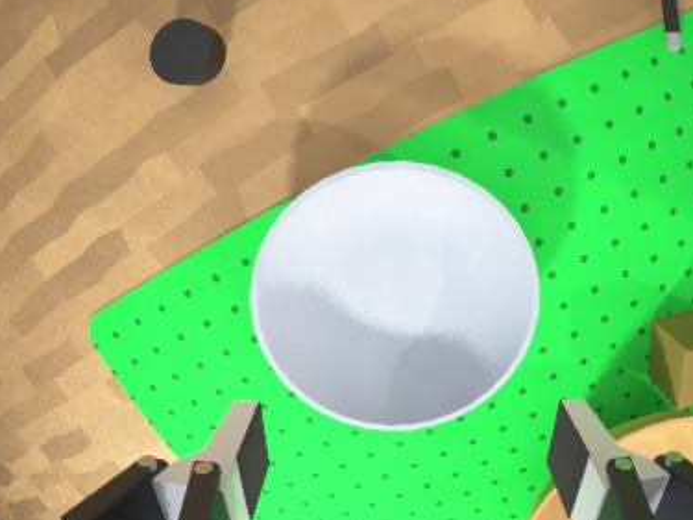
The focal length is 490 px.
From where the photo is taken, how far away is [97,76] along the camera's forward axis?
0.206 meters

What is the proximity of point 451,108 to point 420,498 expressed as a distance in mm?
215

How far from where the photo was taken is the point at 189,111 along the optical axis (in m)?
0.209

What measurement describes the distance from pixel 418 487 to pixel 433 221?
0.514 feet

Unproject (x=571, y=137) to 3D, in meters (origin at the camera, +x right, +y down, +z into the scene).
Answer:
(0.100, -0.055, 0.198)

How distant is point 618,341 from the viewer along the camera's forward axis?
0.737ft

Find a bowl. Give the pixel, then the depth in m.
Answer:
[394,295], 0.221 m

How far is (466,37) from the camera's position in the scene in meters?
0.190

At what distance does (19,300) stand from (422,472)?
255mm

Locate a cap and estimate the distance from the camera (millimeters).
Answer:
(187, 52), 181 millimeters

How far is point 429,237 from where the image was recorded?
0.697ft

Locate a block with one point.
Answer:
(690,356)

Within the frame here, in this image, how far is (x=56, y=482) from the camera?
29.0 centimetres

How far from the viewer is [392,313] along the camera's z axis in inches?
8.83

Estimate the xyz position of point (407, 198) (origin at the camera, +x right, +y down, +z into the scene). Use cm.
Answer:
(2.5, -2.6, 20.3)

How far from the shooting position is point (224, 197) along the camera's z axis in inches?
8.63
